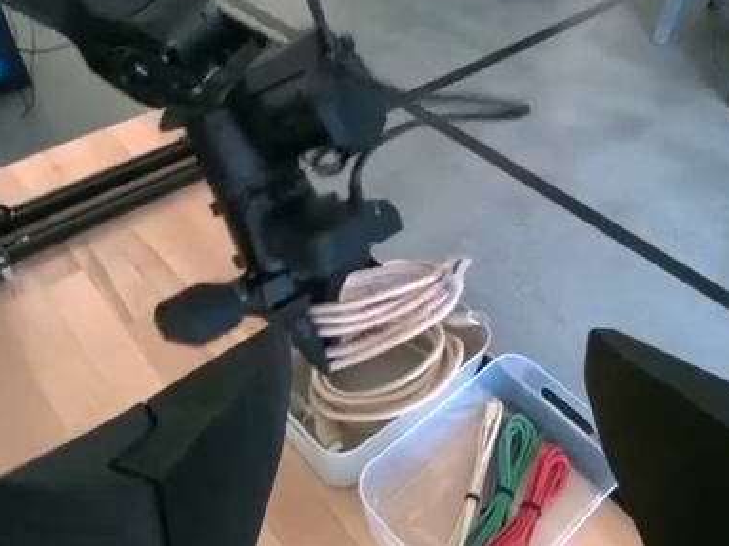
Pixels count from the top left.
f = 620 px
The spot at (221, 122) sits 0.401 metres from the camera.
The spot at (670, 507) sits 0.081 metres from the camera.
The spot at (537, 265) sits 1.899 metres from the camera.
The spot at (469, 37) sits 2.982 metres from the camera.
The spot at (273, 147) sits 0.406 metres from the camera.
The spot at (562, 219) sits 2.049 metres from the camera.
